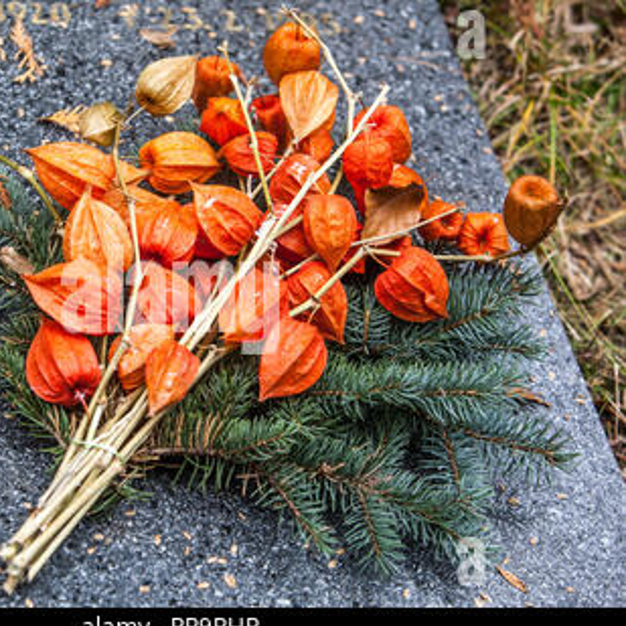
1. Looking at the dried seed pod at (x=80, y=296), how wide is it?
~3.6 centimeters
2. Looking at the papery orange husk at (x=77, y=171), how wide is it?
~3.5 centimeters
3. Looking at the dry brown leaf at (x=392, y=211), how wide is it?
~3.0 centimeters
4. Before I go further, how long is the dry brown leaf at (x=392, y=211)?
~4.3 centimeters
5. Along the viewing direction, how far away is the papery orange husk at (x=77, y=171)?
~75.7 centimeters
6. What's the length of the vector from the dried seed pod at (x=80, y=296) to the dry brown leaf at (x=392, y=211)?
~18.1 centimeters
